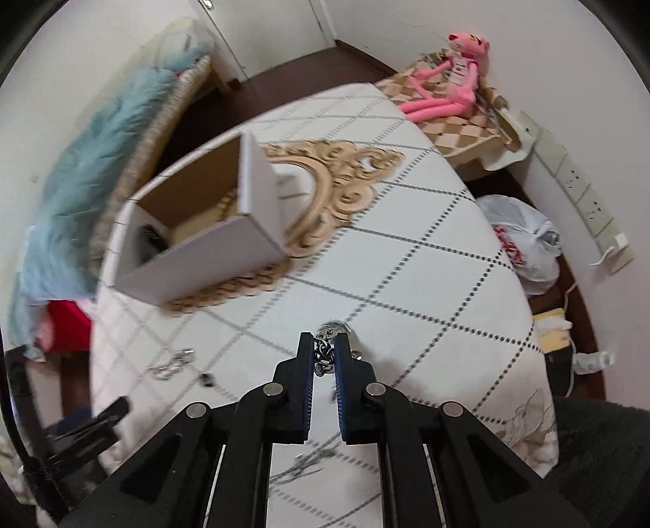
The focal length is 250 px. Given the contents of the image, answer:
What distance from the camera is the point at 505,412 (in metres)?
0.119

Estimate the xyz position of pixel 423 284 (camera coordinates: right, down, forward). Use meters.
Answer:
(0.073, 0.007, 0.173)

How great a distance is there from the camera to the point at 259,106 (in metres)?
1.290

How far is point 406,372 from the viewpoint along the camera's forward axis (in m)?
0.153

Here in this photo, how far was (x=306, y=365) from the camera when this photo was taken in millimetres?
93

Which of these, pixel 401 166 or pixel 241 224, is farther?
pixel 401 166

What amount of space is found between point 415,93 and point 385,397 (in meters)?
0.830

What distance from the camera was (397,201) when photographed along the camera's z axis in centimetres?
20.7

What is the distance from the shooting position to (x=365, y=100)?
286mm

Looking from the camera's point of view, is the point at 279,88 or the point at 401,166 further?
the point at 279,88

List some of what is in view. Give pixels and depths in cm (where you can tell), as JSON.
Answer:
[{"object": "box", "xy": [195, 227], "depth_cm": 27.2}, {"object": "pink plush toy", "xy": [451, 77]}, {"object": "silver chain", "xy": [323, 353]}, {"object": "white plastic bag", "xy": [524, 240], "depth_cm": 38.9}]

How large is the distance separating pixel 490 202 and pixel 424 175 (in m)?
0.458

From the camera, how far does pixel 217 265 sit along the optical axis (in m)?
0.199

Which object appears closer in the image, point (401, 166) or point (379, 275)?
point (379, 275)

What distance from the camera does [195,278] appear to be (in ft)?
0.686

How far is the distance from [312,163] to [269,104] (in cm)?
141.0

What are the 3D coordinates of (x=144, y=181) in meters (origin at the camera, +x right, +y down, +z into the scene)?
(-0.600, -0.315, 0.636)

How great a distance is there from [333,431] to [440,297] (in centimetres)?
12.1
